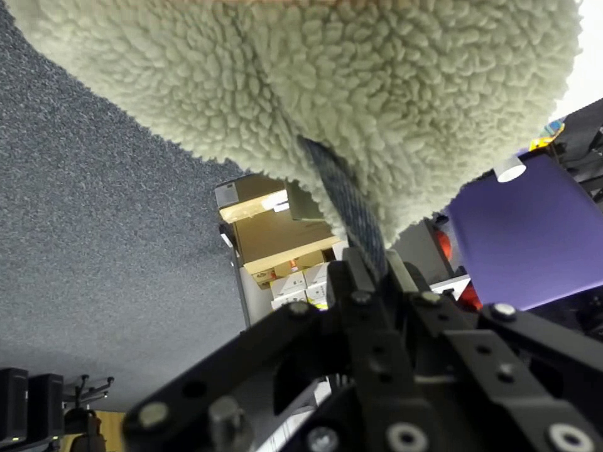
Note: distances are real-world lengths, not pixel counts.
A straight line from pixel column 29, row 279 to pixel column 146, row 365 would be 252.9 centimetres long.
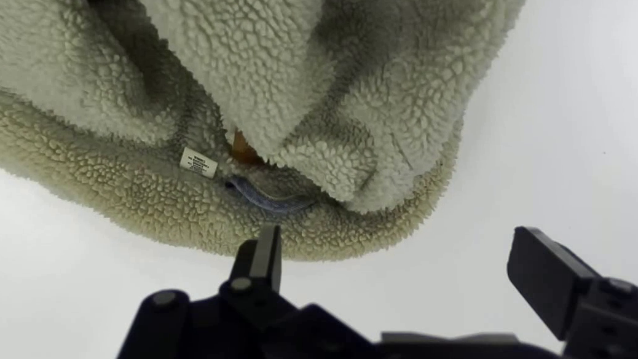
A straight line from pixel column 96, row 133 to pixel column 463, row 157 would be 27.3 centimetres long.
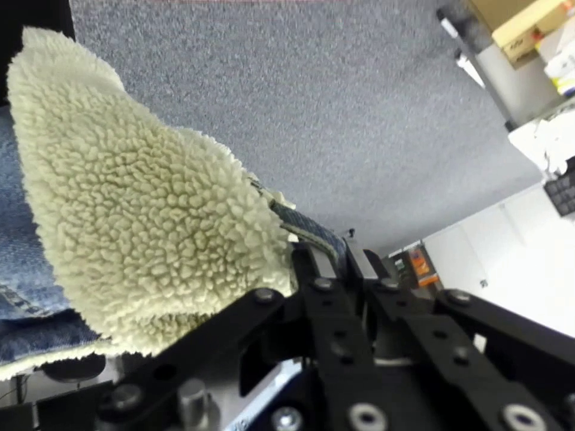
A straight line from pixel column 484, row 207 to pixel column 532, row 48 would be 493.5 centimetres long.
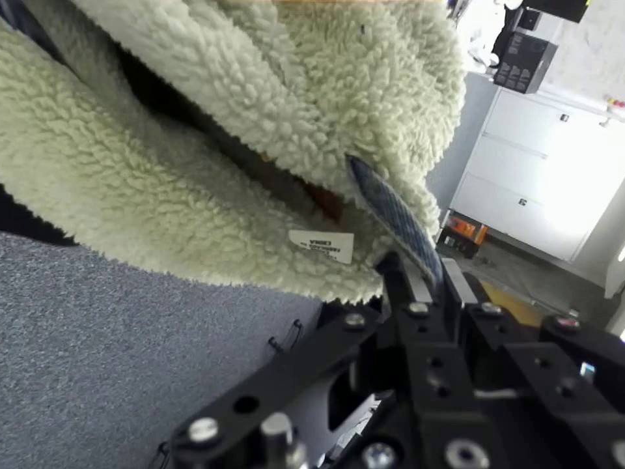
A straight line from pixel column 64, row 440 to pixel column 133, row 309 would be 68.4 centimetres long.
